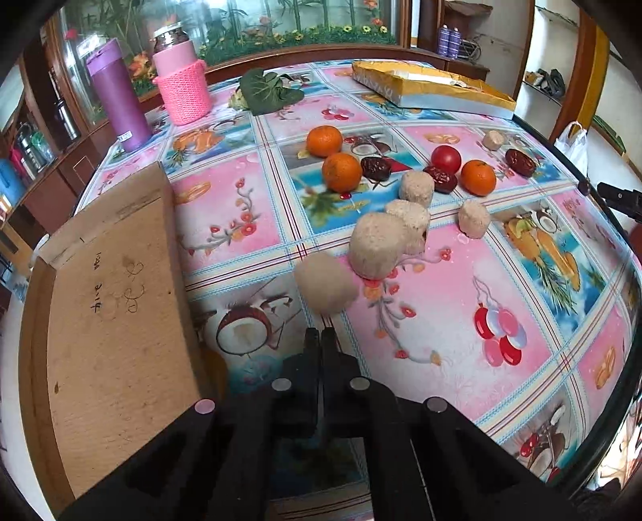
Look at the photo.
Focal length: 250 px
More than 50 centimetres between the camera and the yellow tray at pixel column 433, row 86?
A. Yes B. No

B

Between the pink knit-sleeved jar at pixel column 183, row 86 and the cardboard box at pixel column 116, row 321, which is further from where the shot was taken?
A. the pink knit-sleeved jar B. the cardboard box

A

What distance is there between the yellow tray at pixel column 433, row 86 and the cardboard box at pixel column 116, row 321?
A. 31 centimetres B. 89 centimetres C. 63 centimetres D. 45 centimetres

D

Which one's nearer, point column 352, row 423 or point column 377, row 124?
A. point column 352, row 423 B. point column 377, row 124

A

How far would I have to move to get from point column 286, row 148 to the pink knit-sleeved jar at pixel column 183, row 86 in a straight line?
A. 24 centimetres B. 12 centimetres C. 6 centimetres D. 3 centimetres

A

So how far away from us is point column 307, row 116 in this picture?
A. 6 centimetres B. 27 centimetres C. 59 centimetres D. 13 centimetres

B

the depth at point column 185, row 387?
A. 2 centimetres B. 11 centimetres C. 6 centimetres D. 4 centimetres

B

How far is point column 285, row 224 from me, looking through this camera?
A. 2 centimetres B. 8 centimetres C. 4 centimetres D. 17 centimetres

D

